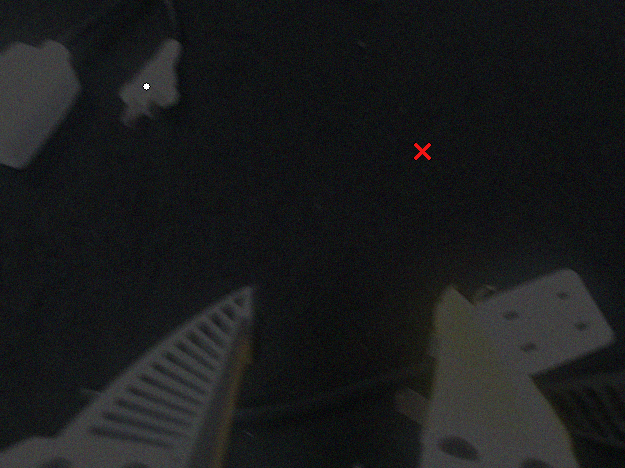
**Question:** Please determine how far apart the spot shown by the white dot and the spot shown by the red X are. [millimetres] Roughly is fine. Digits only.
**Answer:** 128

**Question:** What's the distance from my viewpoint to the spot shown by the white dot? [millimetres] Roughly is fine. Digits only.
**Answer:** 204

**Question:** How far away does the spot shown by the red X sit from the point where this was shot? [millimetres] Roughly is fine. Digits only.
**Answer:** 221

